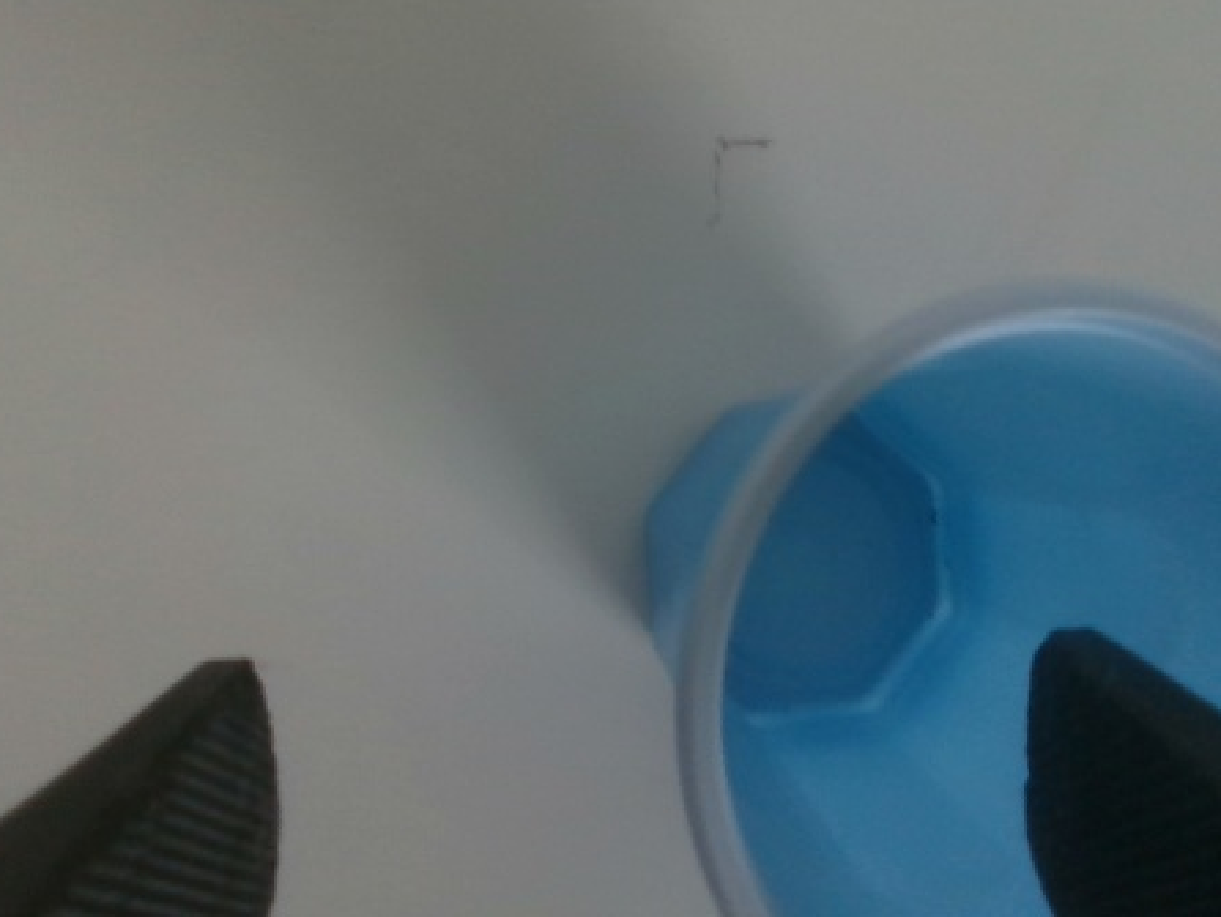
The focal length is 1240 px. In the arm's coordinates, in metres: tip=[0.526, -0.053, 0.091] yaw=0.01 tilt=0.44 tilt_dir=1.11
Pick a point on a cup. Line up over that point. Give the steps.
Cup: at (1058, 562)
Going straight down, the gripper lands at: (576, 642)
Offset right in the picture ≈ 0.064 m
Offset up in the picture ≈ 0.008 m
Picture right, in the arm's axes = (cos(yaw), sin(yaw)) = (cos(0.01), sin(0.01)) = (1.000, 0.010)
Picture up, in the arm's axes = (-sin(yaw), cos(yaw)) = (-0.010, 1.000)
Move = offset right × picture right + offset up × picture up = 0.064 × (1.000, 0.010) + 0.008 × (-0.010, 1.000) = (0.064, 0.009) m
New position = tip + move = (0.526, -0.053) + (0.064, 0.009) = (0.590, -0.044) m
Distance to move = √(0.064² + 0.009²) = 0.065 m
Lined up to begin with (within 0.02 m)? 0.065 ≥ 0.02, so no
